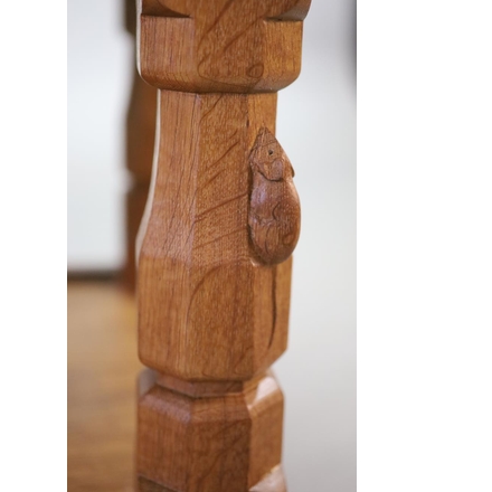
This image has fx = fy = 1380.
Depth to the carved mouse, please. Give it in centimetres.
roughly 53.6 centimetres
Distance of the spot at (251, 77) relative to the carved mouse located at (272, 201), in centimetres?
roughly 5.0 centimetres
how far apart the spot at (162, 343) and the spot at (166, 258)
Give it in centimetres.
roughly 3.7 centimetres
